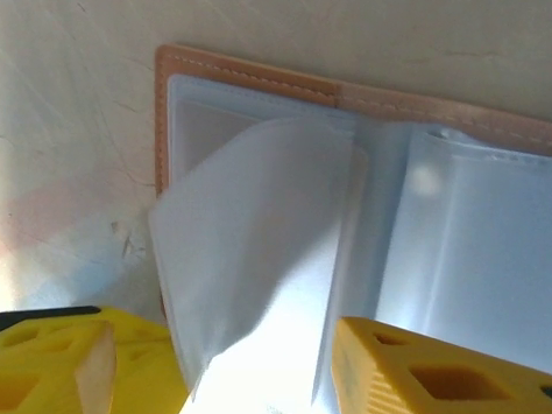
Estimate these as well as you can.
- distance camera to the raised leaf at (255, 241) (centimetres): 13.0
